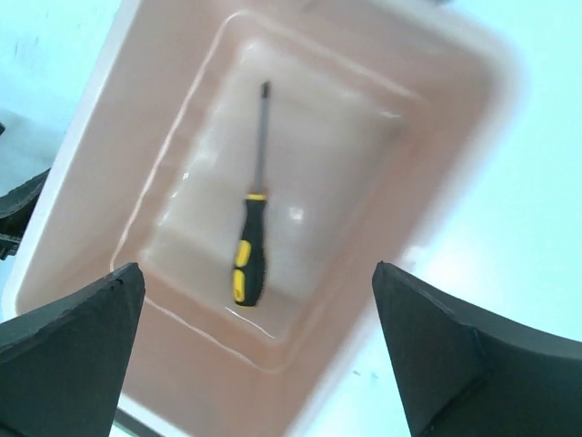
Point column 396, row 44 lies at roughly 25.4 cm from the camera.
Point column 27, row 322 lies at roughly 8.5 cm from the camera.
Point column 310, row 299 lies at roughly 37.2 cm from the camera.
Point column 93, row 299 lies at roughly 10.1 cm from the camera.
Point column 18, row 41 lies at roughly 38.5 cm from the camera.
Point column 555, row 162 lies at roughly 33.7 cm from the camera.
